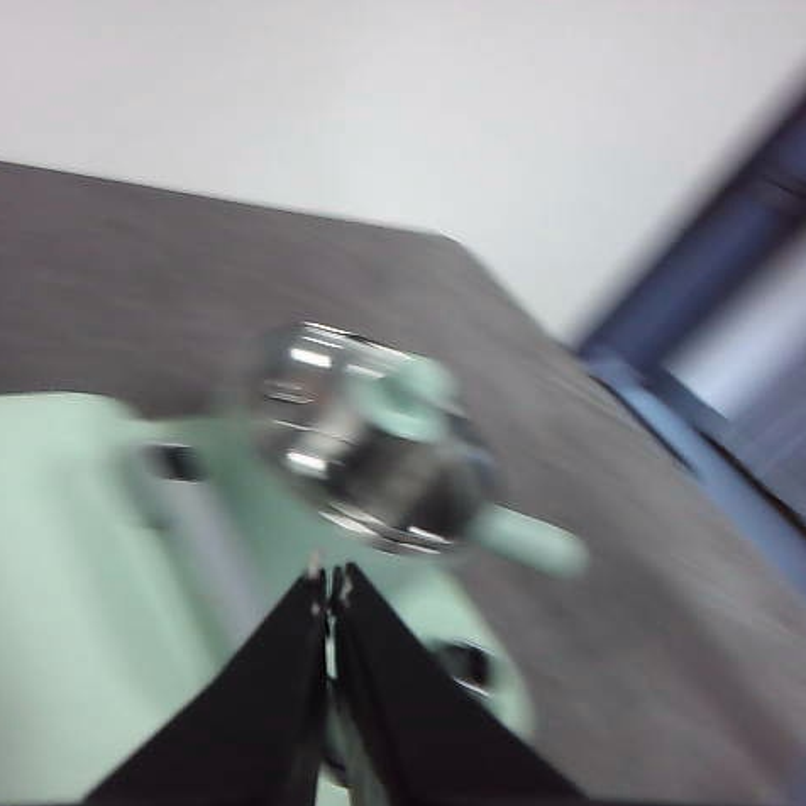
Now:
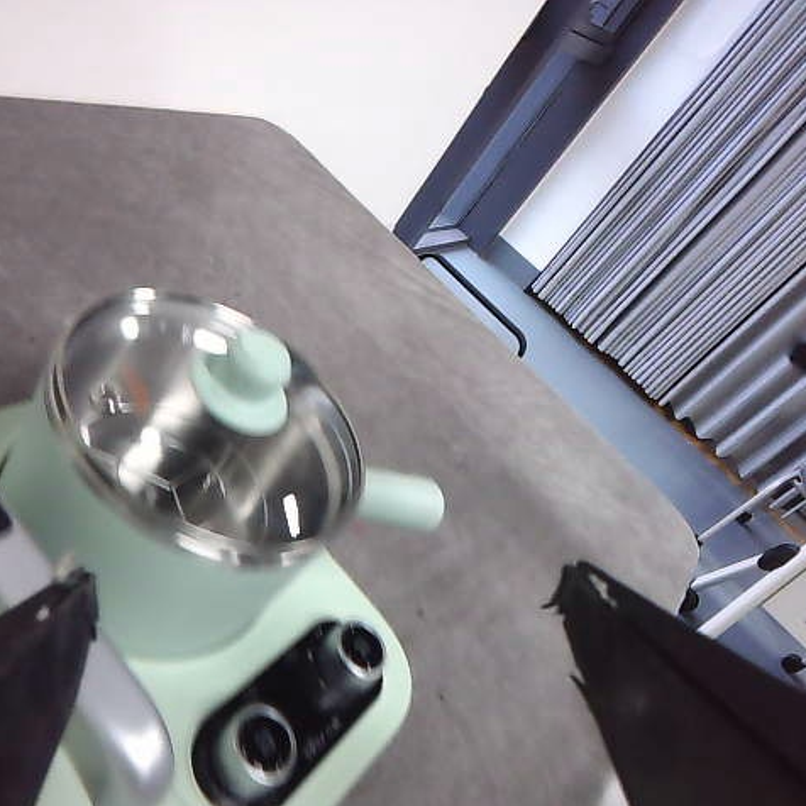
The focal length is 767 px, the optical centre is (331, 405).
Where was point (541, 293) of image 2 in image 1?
[720, 439]
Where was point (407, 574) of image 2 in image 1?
[545, 647]
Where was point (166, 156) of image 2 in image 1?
[351, 253]
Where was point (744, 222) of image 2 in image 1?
out of view
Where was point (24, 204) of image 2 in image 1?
[230, 277]
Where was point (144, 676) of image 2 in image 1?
hidden
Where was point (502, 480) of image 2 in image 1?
[655, 581]
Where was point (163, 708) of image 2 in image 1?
hidden
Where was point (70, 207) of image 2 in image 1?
[266, 284]
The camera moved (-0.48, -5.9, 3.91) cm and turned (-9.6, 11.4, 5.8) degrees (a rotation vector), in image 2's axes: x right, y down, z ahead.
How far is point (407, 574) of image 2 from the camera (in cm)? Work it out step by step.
Match in image 1: (545, 647)
Lens distortion: small
Without the rotation = (545, 647) rotated by (9.6, -11.4, -5.8) degrees = (398, 492)
Parallax in y = 492 - 574 = -82 px
Pixels from centre = 492 - 405 = 87 px
Depth = (focal length * move down - pixels from centre * move ahead) / parallax = (767 * (-5.9) - 87 * 3.91) / (-82) = (-4525.3 - 340.17) / (-82) = -4865.47 / (-82) = 59.3 cm
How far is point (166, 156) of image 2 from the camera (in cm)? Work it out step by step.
Match in image 1: (351, 253)
Lens distortion: small
Without the rotation = (351, 253) rotated by (9.6, -11.4, -5.8) degrees = (171, 116)
Parallax in y = 116 - 156 = -40 px
Pixels from centre = 116 - 405 = -289 px
Depth = (focal length * move down - pixels from centre * move ahead) / parallax = (767 * (-5.9) - (-289) * 3.91) / (-40) = (-4525.3 - (-1129.99)) / (-40) = -3395.31 / (-40) = 84.9 cm
